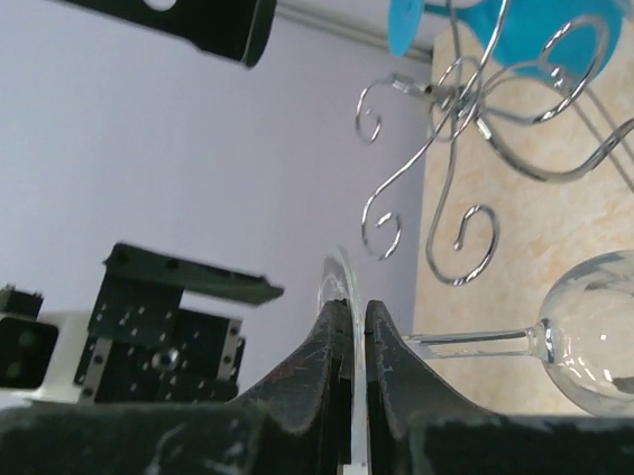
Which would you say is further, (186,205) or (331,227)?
(331,227)

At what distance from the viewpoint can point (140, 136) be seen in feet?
2.813

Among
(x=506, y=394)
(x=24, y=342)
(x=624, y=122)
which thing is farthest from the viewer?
(x=506, y=394)

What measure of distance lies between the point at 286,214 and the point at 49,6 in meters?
0.508

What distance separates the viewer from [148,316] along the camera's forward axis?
0.312 meters

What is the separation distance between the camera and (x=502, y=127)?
75.2 centimetres

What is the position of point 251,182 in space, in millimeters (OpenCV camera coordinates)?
(-116, -102, 913)

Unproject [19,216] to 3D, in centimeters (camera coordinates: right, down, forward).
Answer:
(-45.4, -3.2, 79.7)

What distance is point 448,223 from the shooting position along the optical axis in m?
0.863

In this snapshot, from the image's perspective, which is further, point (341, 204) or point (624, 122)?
point (341, 204)

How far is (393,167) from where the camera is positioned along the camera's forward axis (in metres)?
1.006

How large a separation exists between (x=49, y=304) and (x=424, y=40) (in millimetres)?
850

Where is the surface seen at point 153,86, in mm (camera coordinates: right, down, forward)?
(-278, -260, 869)

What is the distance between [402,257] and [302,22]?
507 millimetres

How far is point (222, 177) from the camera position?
0.897m

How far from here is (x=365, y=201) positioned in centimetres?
98.1

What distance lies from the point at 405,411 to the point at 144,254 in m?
0.270

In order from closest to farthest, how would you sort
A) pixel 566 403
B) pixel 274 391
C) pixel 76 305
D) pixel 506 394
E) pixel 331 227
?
1. pixel 274 391
2. pixel 566 403
3. pixel 506 394
4. pixel 76 305
5. pixel 331 227

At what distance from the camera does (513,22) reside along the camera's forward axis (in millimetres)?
355

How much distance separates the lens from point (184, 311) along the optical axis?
1.064 ft

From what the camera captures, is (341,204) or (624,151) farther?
(341,204)

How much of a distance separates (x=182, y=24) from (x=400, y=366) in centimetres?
31.0

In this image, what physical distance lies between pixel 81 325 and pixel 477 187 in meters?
0.647
